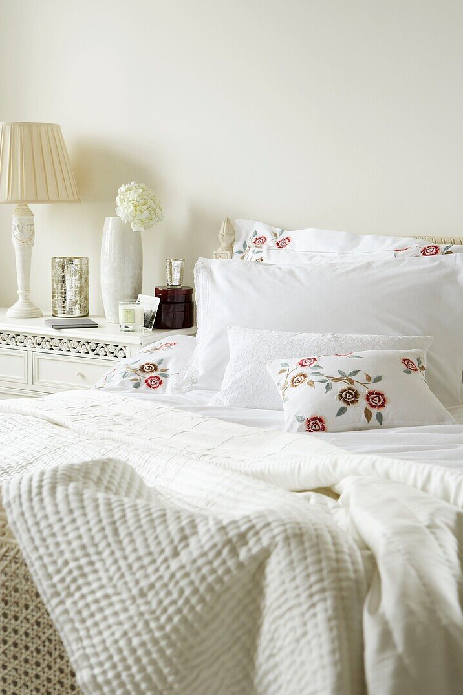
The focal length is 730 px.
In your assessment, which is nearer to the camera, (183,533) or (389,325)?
(183,533)

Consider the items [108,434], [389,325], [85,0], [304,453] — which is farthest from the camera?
[85,0]

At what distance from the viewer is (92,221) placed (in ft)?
10.8

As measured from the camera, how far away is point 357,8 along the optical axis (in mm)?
2677

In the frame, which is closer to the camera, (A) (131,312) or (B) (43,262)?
(A) (131,312)

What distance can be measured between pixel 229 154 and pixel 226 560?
2.39 meters

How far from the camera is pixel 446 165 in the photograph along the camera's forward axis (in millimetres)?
2616

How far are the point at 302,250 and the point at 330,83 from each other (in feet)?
2.23

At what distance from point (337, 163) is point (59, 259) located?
3.92ft

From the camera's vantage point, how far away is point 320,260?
2371 millimetres

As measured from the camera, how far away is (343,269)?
2143mm

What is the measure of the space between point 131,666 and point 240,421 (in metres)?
1.03

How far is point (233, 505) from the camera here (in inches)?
40.0

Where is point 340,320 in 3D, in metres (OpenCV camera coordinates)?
(0.31, -0.07, 2.05)

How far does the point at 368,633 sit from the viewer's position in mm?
768

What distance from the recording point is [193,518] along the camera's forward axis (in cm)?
84

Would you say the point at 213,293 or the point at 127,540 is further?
the point at 213,293

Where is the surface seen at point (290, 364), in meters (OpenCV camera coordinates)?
(0.15, 0.04, 1.86)

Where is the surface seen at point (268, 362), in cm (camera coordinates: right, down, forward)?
(10, 4, 193)

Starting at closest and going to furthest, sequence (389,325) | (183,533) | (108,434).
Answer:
(183,533) → (108,434) → (389,325)

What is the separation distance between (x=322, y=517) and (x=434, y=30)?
7.27ft

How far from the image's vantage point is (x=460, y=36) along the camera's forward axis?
8.33 ft

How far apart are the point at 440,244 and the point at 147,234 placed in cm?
126
